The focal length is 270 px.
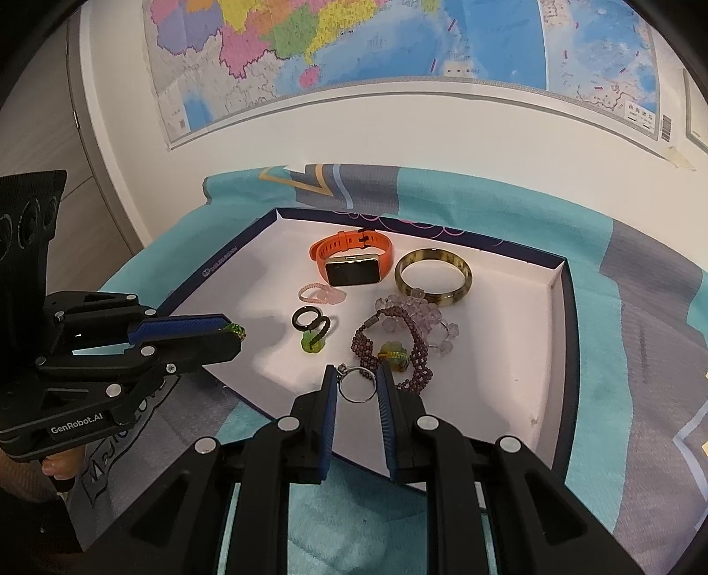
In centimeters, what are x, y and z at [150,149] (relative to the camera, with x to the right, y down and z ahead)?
(-63.3, -48.4, 55.0)

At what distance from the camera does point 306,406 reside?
0.301 ft

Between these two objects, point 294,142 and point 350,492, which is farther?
point 294,142

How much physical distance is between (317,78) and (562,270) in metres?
0.344

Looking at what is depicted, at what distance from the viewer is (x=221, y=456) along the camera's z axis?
0.065 m

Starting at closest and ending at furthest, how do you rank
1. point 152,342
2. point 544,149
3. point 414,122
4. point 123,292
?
point 152,342 < point 544,149 < point 414,122 < point 123,292

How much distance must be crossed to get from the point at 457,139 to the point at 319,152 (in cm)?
19.2

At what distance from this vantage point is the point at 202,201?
0.578 m

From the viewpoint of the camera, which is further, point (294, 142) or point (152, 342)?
point (294, 142)

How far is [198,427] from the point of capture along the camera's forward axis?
148 millimetres

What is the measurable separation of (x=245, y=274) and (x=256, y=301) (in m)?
0.048

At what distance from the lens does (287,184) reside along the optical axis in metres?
0.378

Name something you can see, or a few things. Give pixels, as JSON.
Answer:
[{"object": "purple beaded bracelet", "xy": [420, 354]}, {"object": "thin silver ring", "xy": [356, 385]}]

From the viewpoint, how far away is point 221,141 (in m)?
0.404

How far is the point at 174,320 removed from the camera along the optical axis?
12.1 centimetres

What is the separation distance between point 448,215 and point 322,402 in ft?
0.853

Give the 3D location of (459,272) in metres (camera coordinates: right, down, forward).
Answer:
(0.086, -0.028, 0.212)

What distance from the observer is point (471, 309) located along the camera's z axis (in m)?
0.184
